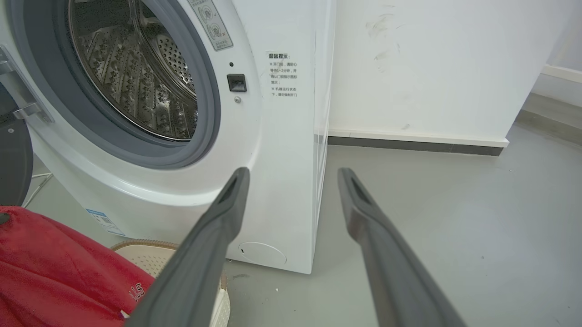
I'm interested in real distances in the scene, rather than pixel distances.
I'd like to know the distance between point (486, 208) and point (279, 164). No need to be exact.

Roughly 0.74 m.

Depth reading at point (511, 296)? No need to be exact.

I'd say 0.49 m.

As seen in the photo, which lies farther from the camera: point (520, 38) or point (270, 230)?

Farther: point (520, 38)

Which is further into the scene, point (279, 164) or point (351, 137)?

Point (351, 137) is the farther one.

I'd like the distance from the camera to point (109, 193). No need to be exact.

Around 0.50 m.

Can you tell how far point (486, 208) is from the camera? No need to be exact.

0.69 m, roughly.

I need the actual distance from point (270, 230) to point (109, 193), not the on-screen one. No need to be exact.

Somewhere around 0.38 m.

